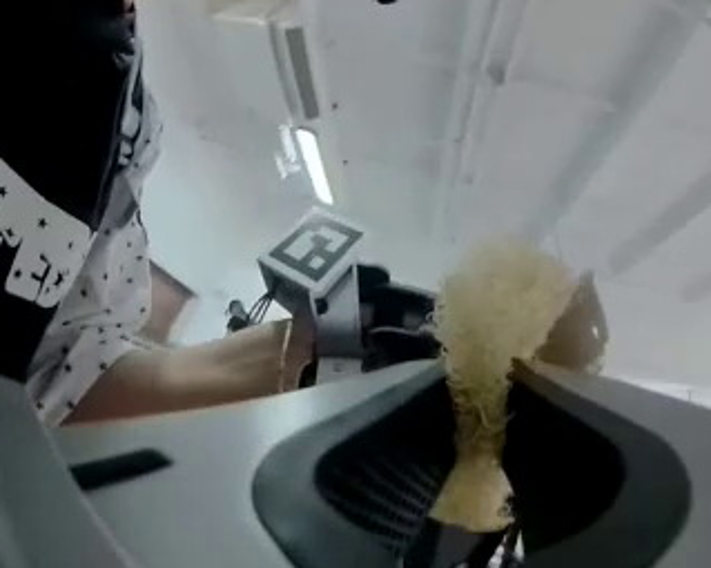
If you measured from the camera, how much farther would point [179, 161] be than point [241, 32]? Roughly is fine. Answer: 1.9 m.
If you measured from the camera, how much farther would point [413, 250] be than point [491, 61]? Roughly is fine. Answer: 3.5 m.
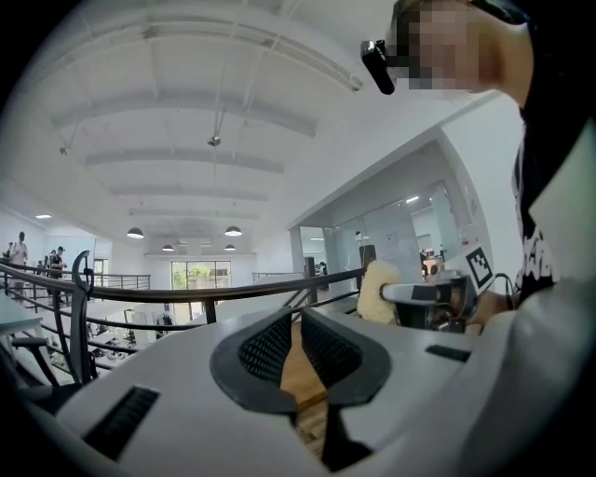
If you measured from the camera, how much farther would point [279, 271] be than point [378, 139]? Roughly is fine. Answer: 3.5 m.
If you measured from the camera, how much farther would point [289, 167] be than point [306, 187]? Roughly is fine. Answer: 0.7 m.
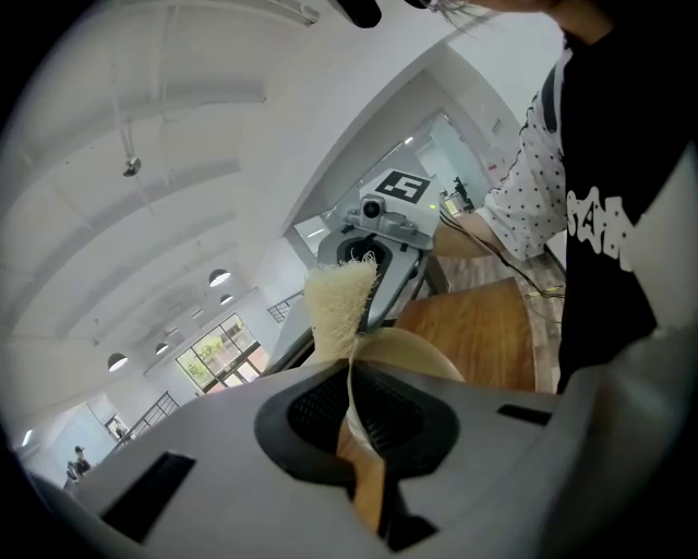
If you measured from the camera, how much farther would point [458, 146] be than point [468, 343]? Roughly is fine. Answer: 1.8 m.
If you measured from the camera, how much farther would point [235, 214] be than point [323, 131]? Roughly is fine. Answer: 2.3 m.
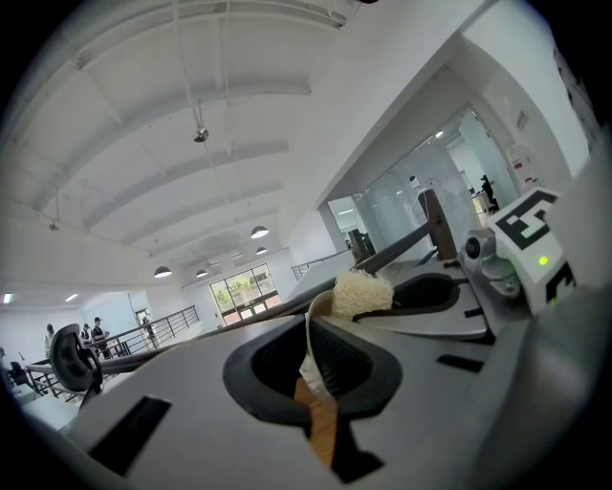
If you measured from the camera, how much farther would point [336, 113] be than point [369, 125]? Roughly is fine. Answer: 0.3 m.
